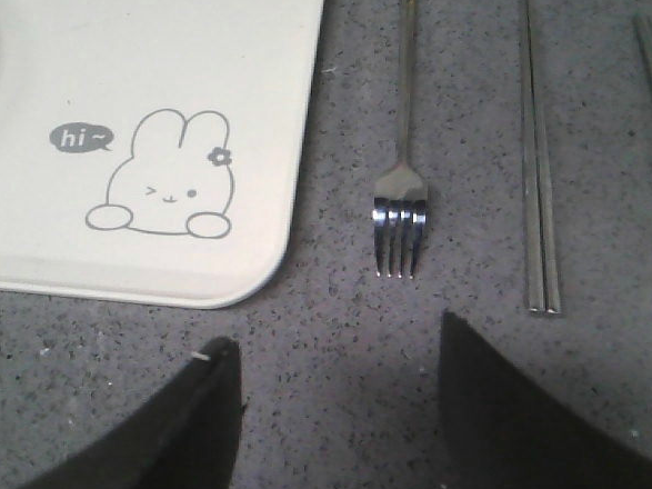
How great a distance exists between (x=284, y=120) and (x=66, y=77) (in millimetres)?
122

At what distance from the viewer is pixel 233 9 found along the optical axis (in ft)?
1.016

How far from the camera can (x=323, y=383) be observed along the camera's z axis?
22.5 centimetres

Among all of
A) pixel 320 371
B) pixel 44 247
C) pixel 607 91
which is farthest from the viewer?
pixel 607 91

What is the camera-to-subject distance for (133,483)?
0.066m

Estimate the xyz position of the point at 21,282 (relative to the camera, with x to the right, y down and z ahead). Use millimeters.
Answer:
(-132, 16, 241)

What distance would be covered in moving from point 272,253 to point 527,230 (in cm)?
11.6

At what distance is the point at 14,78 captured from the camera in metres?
0.293

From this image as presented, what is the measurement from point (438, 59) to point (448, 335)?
0.727 feet

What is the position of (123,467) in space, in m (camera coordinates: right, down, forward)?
(-0.025, 0.028, 0.070)

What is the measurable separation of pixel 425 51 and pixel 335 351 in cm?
17.1

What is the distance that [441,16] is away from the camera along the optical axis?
305 millimetres

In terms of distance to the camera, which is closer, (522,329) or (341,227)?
(522,329)

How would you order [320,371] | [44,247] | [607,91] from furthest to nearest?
[607,91]
[44,247]
[320,371]

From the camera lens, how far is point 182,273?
245 millimetres

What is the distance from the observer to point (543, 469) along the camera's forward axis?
0.068 metres

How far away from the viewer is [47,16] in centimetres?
31.1

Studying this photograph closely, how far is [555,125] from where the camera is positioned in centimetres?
27.2

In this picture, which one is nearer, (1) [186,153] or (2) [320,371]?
(2) [320,371]

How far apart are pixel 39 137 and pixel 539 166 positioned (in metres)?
0.248

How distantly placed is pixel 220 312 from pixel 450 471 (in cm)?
11.2

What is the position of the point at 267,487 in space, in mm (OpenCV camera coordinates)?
(-22, 91, 211)
